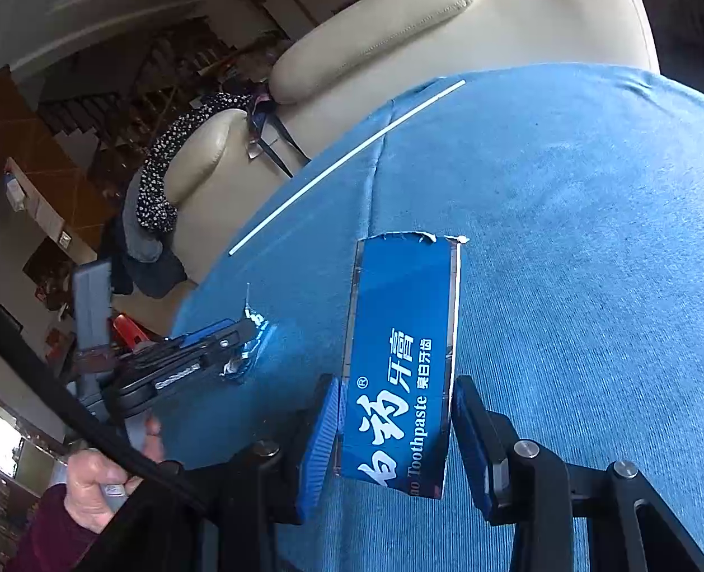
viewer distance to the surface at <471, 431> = 3.2 inches
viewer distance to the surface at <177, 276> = 48.9 inches
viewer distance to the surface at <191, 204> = 39.3 inches
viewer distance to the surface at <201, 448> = 12.5 inches
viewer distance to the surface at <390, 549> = 6.0 inches
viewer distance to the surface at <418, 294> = 4.4 inches
